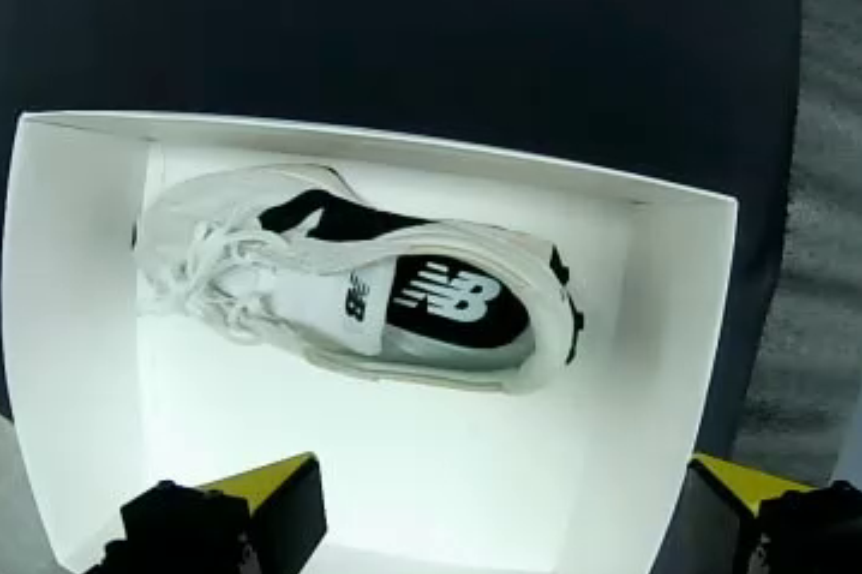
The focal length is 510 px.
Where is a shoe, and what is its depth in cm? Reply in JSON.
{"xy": [279, 258], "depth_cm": 24.3}
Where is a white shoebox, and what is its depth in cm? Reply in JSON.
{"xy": [476, 572], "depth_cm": 35.1}
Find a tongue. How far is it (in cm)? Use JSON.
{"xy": [344, 308], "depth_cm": 24.6}
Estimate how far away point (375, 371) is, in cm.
25.2
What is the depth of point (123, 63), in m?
0.306
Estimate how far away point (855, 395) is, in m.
0.358
